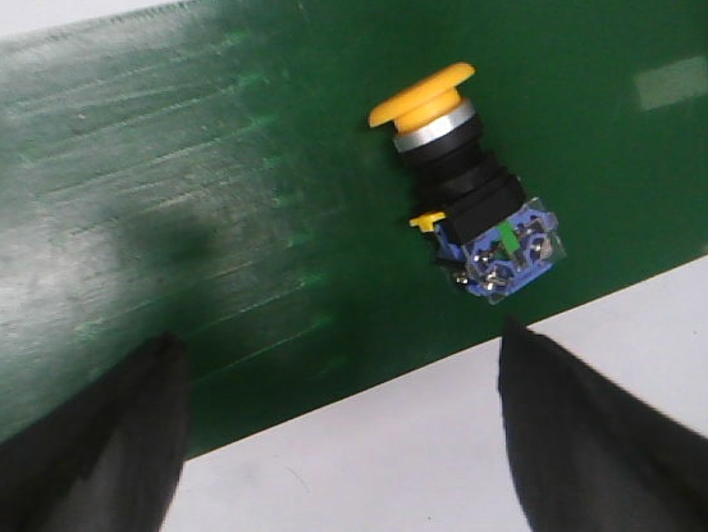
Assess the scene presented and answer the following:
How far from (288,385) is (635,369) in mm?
204

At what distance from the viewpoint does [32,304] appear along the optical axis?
183mm

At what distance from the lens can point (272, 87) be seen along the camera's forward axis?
0.20 metres

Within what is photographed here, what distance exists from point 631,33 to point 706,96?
39 mm

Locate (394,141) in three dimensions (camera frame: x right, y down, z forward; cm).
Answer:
(1.3, -4.0, 20.2)

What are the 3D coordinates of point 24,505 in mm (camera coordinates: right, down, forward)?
(-31, 23, 61)

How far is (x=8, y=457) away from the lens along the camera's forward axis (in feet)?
0.24

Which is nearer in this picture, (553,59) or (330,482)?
(553,59)

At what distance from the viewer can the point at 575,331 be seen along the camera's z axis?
1.039 feet

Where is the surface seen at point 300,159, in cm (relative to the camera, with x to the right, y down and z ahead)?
(-1.7, -3.3, 19.7)

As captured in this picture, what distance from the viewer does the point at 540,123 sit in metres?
0.21

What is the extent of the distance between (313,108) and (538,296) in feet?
0.34

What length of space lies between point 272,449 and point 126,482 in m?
0.20

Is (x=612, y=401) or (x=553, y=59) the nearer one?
(x=612, y=401)

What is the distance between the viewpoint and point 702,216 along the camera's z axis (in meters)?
0.24

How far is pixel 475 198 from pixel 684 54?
102mm

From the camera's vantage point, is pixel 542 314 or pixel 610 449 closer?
pixel 610 449

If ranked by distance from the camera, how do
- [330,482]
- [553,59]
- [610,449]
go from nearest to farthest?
[610,449], [553,59], [330,482]

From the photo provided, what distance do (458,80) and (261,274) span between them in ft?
0.28

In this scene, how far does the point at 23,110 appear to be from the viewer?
6.96 inches

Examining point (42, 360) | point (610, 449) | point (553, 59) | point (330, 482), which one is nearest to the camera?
point (610, 449)

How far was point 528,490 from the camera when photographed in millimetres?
110

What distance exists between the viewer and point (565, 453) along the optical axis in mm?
94
